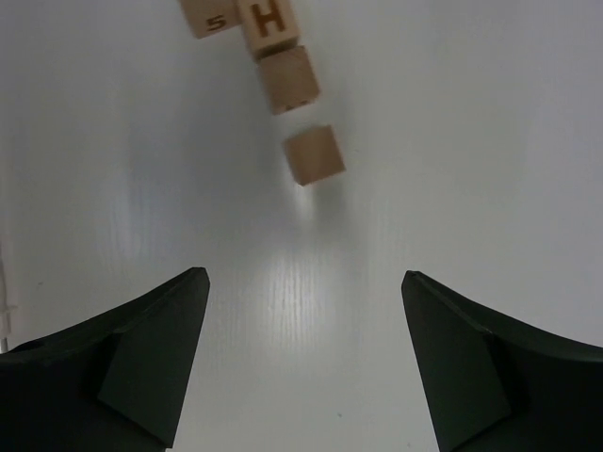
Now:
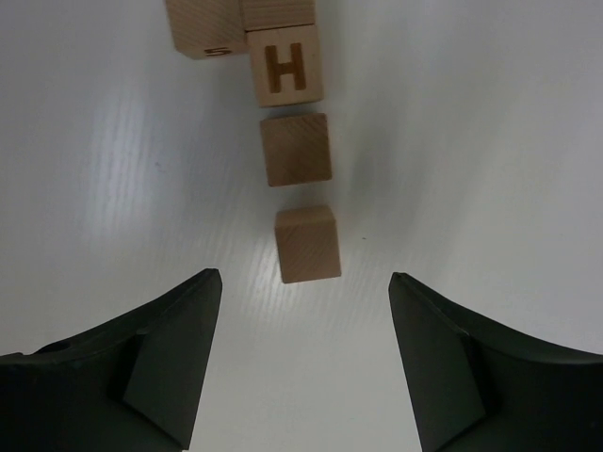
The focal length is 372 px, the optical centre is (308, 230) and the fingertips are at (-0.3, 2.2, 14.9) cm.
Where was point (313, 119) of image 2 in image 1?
[296, 50]
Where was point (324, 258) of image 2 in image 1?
[328, 158]
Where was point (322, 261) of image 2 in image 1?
[327, 160]
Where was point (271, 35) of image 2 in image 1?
out of view
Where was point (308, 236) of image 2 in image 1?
[312, 141]
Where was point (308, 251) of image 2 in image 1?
[315, 155]
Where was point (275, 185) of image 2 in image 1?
[278, 113]
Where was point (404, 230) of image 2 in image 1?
[386, 138]
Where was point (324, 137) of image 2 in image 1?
[307, 64]
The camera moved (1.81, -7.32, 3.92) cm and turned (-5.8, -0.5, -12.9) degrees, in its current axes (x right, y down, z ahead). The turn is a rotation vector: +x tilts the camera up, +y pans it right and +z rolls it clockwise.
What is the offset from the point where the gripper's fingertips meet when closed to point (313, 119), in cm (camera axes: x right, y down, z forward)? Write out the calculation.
Match in image 1: (296, 50)
Lens distortion: small
Without the rotation = (296, 50) rotated by (5.8, 0.5, 12.9) degrees = (346, 4)
Shift in y = 4 - 119 = -115 px
Pixels from centre = 4 - 230 = -226 px
Depth = (focal length * move down - pixels from centre * move ahead) / shift = (372 * (-7.32) - (-226) * 3.92) / (-115) = (-2723.04 - (-885.92)) / (-115) = -1837.12 / (-115) = 16.0 cm
Right of the camera = (x - centre x) * depth / focal length = (313 - 308) * 16.0 / 372 = 0.2 cm
Down from the camera = (y - centre y) * depth / focal length = (119 - 230) * 16.0 / 372 = -4.8 cm
Offset = (right, down, depth) - fingertips = (0.2, -4.8, 16.0) - (-0.3, 2.2, 14.9) = (0.5, -7.0, 1.1) cm
Would closing now pinch that exact spot? no
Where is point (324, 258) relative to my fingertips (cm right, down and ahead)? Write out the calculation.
Match in image 1: (328, 158)
Lens distortion: small
Without the rotation = (328, 158) rotated by (5.8, 0.5, 12.9) degrees = (352, 125)
Shift in y = 125 - 258 = -133 px
Pixels from centre = 125 - 230 = -105 px
Depth = (focal length * move down - pixels from centre * move ahead) / shift = (372 * (-7.32) - (-105) * 3.92) / (-133) = (-2723.04 - (-411.6)) / (-133) = -2311.44 / (-133) = 17.4 cm
Right of the camera = (x - centre x) * depth / focal length = (324 - 308) * 17.4 / 372 = 0.7 cm
Down from the camera = (y - centre y) * depth / focal length = (258 - 230) * 17.4 / 372 = 1.3 cm
Offset = (right, down, depth) - fingertips = (0.7, 1.3, 17.4) - (-0.3, 2.2, 14.9) = (1.0, -0.9, 2.5) cm
Would closing now pinch that exact spot? no
